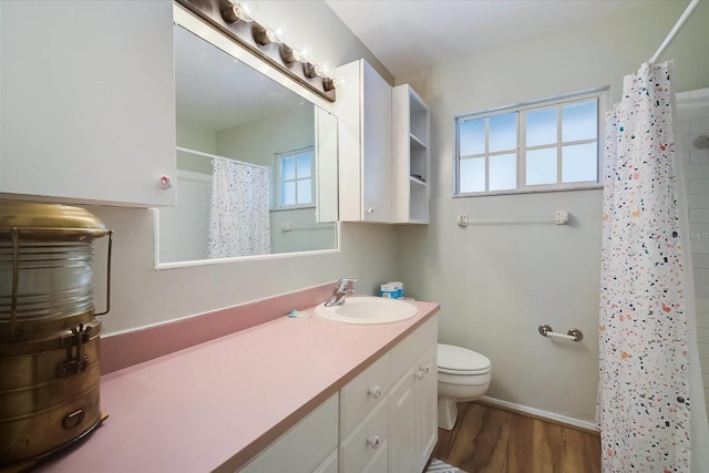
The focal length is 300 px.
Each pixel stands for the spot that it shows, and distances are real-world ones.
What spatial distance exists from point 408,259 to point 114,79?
6.82 feet

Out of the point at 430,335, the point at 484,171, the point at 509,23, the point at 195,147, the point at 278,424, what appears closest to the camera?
the point at 278,424

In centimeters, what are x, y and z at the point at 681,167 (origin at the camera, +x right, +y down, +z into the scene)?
(133, -28, 120)

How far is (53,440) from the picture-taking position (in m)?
0.48

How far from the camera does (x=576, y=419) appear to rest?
1857 mm

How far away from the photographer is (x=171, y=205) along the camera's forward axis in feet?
2.38

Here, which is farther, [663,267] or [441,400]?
[441,400]

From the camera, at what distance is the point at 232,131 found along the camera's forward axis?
1.20 m

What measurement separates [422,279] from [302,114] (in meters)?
1.50

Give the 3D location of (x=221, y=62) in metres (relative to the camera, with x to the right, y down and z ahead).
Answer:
(-0.52, -0.67, 1.15)

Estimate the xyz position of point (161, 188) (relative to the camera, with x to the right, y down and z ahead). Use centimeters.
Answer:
(-46, -11, 70)

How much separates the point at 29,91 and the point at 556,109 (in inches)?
97.7

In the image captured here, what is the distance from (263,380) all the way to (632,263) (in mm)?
1555

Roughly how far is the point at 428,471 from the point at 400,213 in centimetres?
142

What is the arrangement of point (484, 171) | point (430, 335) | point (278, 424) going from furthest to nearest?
point (484, 171) > point (430, 335) > point (278, 424)

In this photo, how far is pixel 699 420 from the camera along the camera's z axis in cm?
112

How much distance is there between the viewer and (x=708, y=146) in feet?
5.04

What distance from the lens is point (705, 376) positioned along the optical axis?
1.52 m

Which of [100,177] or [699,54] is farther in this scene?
[699,54]

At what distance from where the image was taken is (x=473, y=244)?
2.15 metres

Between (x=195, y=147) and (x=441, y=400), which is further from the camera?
(x=441, y=400)

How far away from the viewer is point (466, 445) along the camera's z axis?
5.56ft

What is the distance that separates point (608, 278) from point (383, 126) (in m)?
1.48
